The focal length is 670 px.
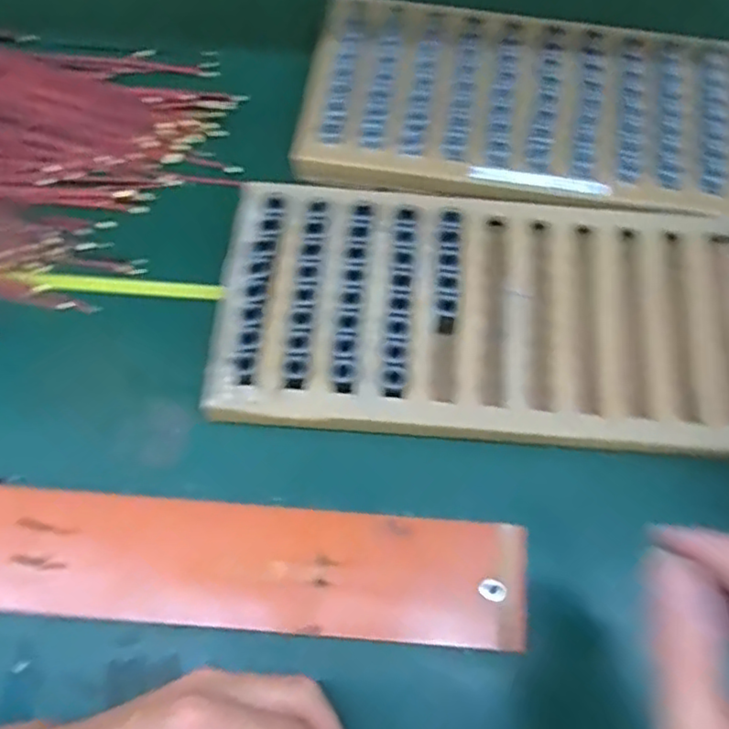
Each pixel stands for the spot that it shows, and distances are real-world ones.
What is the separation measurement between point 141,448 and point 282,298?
0.442 feet

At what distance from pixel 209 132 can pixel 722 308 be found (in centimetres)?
40.7

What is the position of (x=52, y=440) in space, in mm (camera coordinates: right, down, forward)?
(-204, 50, 443)

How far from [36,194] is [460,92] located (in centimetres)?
33.0

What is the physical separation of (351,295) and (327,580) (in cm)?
18.2

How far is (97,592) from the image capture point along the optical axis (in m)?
0.398

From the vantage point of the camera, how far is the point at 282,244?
18.23 inches

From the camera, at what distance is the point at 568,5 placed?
65.2cm

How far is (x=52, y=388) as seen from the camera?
0.460 metres

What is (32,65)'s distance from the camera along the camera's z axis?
0.562 meters

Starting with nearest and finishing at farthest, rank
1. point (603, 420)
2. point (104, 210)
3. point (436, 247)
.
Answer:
point (603, 420) → point (436, 247) → point (104, 210)

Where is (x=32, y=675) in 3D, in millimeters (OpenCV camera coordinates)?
(-191, 179, 385)

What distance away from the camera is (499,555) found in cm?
39.5

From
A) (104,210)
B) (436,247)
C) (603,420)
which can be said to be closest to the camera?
(603,420)

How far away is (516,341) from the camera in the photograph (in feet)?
1.430

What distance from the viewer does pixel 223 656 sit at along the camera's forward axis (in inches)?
15.20

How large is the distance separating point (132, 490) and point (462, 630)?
0.222 metres

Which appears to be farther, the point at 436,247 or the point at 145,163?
the point at 145,163

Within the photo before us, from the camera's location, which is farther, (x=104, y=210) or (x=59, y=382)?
(x=104, y=210)

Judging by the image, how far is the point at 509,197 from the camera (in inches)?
18.98

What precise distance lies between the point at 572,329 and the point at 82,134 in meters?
0.403

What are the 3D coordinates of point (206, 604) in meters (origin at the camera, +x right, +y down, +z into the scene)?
(-0.093, 0.142, 0.392)

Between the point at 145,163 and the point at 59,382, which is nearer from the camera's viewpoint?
the point at 59,382
